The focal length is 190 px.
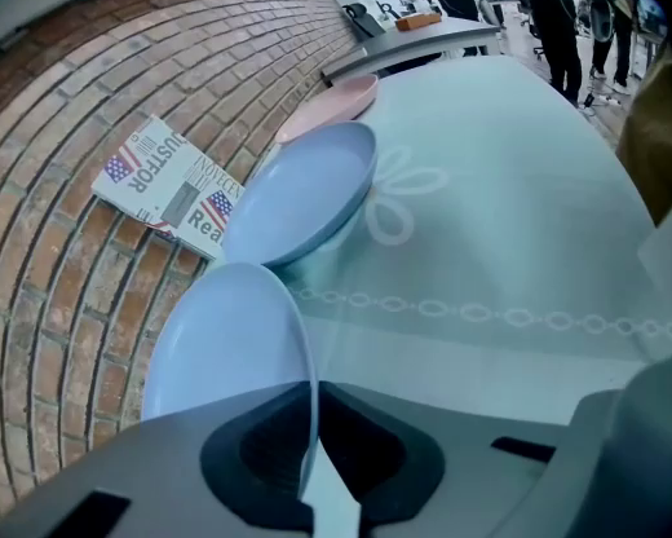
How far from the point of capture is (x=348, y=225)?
21.8 centimetres

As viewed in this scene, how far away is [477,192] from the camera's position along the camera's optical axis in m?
0.162

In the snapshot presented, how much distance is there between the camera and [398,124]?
0.269 meters

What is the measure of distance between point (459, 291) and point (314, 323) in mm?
128

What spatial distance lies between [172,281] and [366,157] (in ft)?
1.427

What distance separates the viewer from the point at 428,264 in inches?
6.12

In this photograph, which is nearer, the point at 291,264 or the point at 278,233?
the point at 291,264

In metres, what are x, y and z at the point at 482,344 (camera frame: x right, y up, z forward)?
(0.102, -0.049, 0.114)

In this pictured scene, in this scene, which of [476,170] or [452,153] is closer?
[476,170]

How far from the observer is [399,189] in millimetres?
206

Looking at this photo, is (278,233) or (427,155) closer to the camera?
(427,155)

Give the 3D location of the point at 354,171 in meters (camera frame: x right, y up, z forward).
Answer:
(0.027, 0.134, 0.258)

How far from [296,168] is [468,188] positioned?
277 millimetres

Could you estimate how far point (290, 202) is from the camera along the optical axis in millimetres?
303

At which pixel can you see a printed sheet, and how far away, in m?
[175, 194], 0.301 m

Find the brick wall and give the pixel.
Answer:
(45, 259)

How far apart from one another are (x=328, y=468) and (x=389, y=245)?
20.3cm

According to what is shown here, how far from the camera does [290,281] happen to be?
222 mm

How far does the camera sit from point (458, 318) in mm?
128
